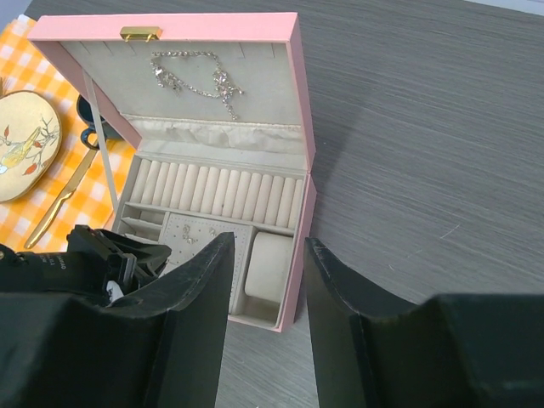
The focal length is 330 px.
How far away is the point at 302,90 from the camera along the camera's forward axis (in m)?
0.268

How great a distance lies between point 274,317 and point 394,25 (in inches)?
16.98

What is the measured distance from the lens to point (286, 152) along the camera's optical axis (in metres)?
0.372

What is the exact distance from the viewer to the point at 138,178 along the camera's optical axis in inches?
16.53

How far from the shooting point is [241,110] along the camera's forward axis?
1.062 feet

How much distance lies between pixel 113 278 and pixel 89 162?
36.9 centimetres

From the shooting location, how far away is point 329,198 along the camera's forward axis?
434 millimetres

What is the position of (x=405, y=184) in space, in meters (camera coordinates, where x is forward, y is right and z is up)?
(0.417, 0.165, 0.023)

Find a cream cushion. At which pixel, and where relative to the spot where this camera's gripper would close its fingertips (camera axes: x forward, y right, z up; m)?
[270,263], offset (0.205, 0.000, -0.046)

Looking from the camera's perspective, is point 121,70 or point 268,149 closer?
point 121,70

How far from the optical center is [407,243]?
0.400 m

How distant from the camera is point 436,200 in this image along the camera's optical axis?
40.4cm

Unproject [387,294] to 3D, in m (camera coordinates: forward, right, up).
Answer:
(0.083, 0.028, -0.023)

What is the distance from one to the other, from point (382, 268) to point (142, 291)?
0.360 meters

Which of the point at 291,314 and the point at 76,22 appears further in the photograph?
the point at 291,314

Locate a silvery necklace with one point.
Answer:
(190, 76)

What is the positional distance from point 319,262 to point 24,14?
82.7 cm

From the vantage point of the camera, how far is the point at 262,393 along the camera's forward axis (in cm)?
39.6

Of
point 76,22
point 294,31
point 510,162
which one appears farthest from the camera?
point 510,162
